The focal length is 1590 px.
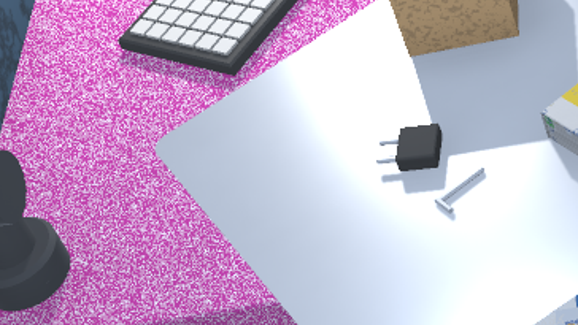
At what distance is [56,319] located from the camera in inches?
46.35

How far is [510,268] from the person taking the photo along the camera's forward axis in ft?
3.517

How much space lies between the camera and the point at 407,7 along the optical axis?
1221 mm

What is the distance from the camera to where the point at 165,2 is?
1.388 m

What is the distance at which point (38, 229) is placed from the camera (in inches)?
47.29
